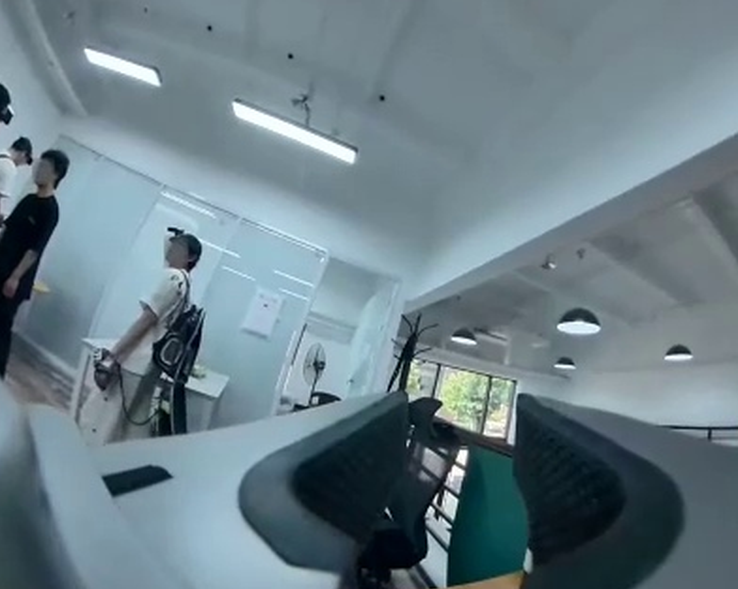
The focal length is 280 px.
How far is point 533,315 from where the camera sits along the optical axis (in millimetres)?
5324

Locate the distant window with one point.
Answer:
[471,399]

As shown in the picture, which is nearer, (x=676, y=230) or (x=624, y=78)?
(x=624, y=78)

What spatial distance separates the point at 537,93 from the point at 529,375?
19.639 ft

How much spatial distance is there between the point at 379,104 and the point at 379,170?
87.0 cm

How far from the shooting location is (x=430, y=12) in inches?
60.19

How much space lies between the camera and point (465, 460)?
1177 mm

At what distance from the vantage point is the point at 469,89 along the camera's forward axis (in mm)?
1991

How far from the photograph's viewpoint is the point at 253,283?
306.6 cm

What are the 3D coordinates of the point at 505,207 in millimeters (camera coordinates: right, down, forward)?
(939, -610, 1764)

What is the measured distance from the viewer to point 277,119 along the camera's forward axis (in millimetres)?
2056

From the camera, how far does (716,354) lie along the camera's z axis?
226.4cm

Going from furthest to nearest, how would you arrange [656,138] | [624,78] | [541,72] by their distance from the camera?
[541,72]
[624,78]
[656,138]

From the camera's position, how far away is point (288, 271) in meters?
3.162

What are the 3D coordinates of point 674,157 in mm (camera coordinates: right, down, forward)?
(1079, -492, 557)

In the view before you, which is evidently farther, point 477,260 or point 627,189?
point 477,260

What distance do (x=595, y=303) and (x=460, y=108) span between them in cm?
433.2

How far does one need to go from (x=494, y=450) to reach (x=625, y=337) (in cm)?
520.0
